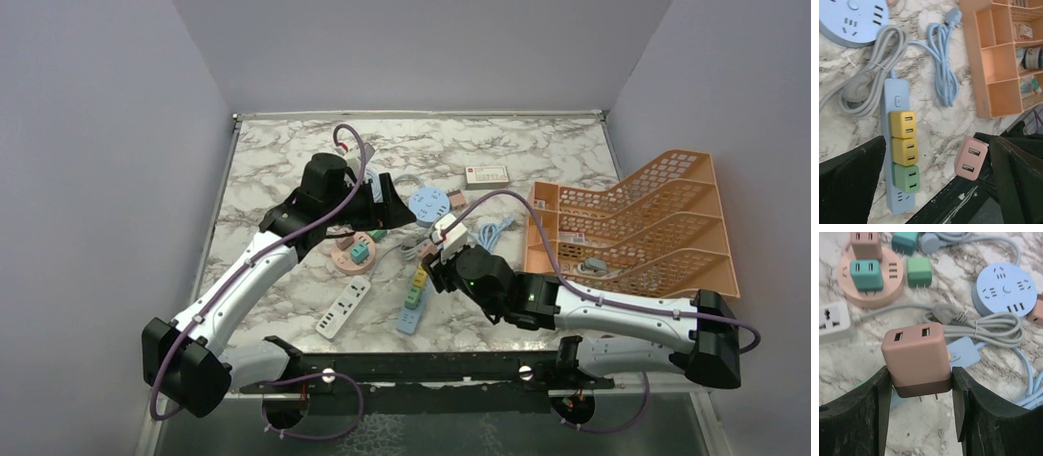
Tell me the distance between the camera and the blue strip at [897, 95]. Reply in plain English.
That's 345mm.
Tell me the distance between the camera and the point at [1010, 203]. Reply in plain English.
That's 101mm.
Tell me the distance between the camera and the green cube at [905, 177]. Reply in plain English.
That's 303mm.
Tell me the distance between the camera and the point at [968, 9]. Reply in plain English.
That's 444mm.
